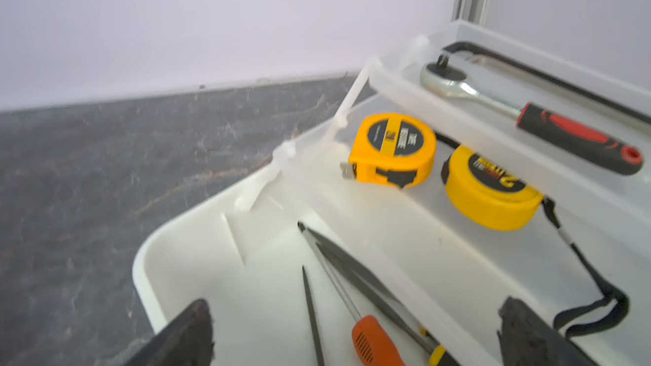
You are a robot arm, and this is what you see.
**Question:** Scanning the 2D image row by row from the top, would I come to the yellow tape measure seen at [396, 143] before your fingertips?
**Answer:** Yes.

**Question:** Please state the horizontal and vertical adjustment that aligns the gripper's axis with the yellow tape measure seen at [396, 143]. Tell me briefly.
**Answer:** The gripper should go 0.029m to the right and 0.023m down.

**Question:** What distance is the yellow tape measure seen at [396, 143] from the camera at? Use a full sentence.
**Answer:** The distance from the camera to the yellow tape measure seen at [396, 143] is 0.236m.

